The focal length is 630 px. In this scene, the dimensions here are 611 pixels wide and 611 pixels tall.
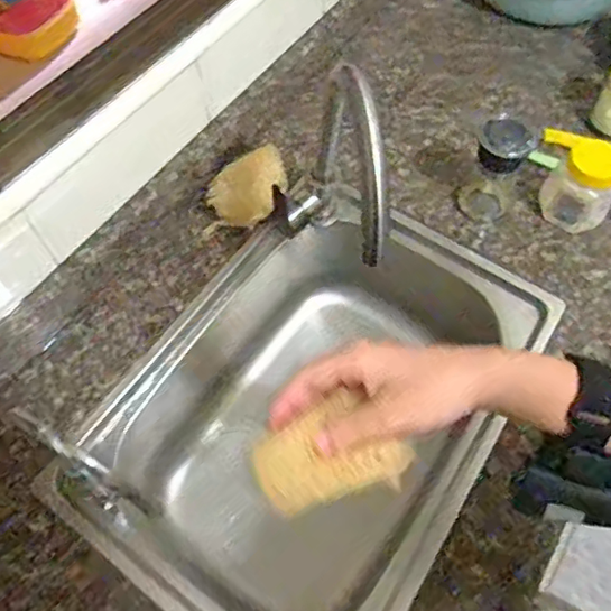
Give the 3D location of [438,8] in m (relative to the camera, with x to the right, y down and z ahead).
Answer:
(0.219, -0.488, 0.974)

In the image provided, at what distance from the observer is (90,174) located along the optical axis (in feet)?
2.753

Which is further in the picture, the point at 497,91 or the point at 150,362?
the point at 497,91

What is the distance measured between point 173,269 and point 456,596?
438 millimetres

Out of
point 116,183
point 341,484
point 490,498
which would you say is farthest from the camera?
point 116,183

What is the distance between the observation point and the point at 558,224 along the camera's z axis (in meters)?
0.748

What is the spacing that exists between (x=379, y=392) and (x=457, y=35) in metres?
0.754

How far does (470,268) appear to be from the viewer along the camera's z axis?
745mm

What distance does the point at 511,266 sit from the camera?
73.9 cm

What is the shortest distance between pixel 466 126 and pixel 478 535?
51.5 cm

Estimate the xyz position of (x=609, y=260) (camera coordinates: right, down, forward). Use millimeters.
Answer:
(358, -55, 733)

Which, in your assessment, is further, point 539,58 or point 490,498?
point 539,58

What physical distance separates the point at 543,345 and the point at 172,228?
456 millimetres

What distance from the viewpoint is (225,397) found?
2.718 feet

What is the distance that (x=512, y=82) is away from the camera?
881mm

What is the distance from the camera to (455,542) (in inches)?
23.57

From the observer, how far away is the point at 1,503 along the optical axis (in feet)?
2.009

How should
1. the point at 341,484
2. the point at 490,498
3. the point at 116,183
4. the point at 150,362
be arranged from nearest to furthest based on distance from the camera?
the point at 341,484 < the point at 490,498 < the point at 150,362 < the point at 116,183

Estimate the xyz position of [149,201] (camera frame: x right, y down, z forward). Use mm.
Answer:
(-180, -122, 717)

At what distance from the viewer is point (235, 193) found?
28.49 inches

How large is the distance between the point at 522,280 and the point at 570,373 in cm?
36.9

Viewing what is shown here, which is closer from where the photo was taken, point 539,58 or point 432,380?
point 432,380

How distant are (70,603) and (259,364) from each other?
342mm
